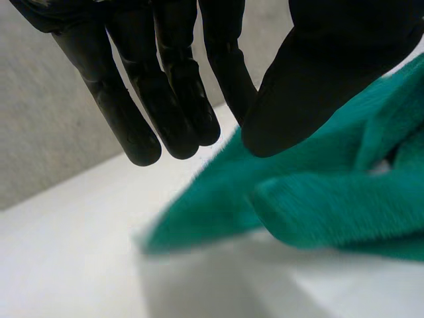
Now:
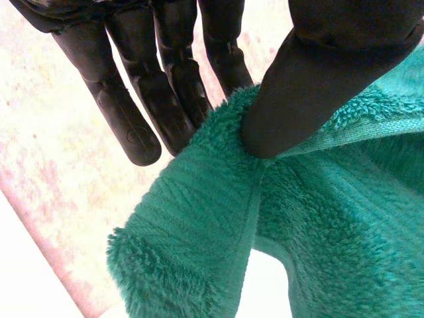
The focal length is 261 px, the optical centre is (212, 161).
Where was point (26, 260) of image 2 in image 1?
out of view
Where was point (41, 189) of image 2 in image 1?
out of view
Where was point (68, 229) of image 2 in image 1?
out of view
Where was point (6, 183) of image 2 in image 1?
out of view
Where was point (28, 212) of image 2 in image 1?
out of view
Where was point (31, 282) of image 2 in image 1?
out of view
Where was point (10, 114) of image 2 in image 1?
out of view
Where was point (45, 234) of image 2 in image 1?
out of view
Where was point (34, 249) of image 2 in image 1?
out of view
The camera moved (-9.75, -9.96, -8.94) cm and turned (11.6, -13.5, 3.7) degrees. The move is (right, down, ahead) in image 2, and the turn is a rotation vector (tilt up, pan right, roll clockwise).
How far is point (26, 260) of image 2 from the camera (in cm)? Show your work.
Match in image 1: out of view, so can't triangulate
Depth ≈ 56.6 cm
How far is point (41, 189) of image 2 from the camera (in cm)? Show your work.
Match in image 1: out of view, so can't triangulate
Depth ≈ 62.4 cm
